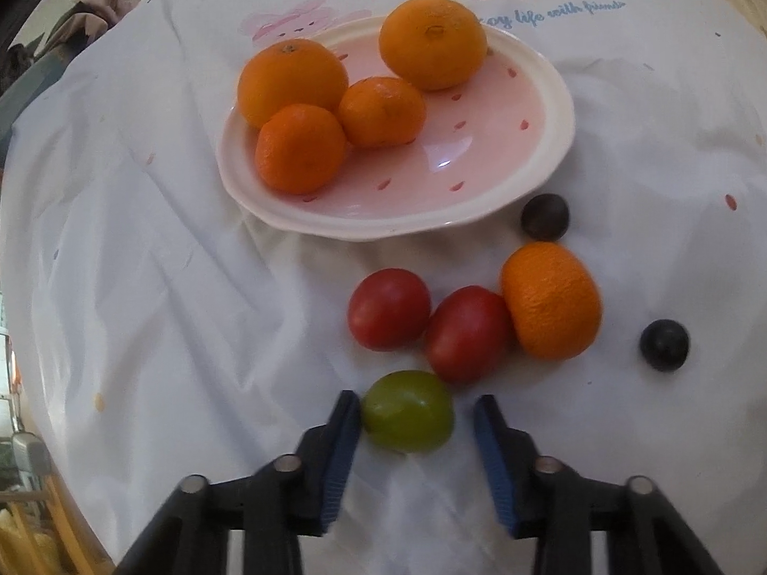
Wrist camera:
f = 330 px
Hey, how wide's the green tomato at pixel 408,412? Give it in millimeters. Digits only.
32
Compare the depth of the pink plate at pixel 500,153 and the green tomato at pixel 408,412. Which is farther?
pink plate
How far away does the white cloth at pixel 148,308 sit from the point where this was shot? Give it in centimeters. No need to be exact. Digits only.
13
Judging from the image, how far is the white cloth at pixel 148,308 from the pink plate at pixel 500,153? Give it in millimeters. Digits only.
198
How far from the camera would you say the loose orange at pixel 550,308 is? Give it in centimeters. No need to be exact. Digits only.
10
